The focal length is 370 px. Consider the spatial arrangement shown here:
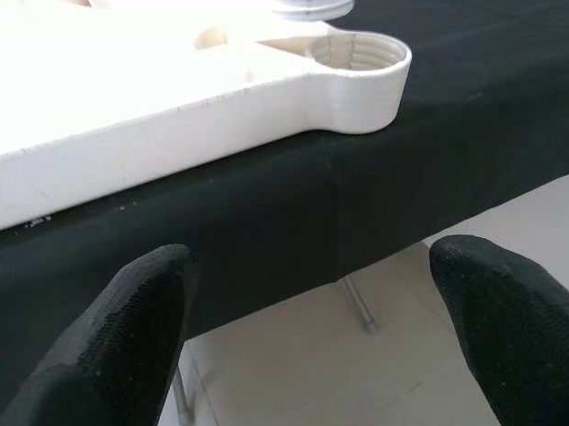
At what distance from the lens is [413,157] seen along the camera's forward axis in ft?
0.873

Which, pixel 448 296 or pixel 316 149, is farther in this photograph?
pixel 316 149

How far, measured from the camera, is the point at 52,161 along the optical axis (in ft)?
0.643

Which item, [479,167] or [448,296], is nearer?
[448,296]

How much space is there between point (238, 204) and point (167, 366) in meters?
0.155

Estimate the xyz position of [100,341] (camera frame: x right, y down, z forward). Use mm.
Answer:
(-31, 21, 62)

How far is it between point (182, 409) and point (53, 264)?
0.764 m

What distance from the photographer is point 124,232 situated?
0.216m

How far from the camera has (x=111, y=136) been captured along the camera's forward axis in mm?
199

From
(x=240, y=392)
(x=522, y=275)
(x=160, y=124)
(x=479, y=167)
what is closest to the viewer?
(x=522, y=275)

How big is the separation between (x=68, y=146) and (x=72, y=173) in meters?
0.017

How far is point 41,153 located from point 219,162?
0.095 m

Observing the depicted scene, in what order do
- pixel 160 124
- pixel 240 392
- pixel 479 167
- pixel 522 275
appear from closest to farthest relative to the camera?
pixel 522 275
pixel 160 124
pixel 479 167
pixel 240 392

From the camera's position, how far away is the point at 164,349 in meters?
0.077

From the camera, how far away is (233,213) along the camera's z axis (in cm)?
22.9

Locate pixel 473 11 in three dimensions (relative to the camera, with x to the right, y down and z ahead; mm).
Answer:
(224, -239, 436)

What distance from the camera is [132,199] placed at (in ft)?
0.726

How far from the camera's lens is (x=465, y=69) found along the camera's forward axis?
0.324 m

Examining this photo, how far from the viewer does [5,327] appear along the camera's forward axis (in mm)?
226

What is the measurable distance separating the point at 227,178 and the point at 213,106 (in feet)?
0.144

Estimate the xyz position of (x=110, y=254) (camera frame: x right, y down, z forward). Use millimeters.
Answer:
(-103, 25, 221)

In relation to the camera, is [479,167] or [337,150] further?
[479,167]

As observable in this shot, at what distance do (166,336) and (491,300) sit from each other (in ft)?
0.225
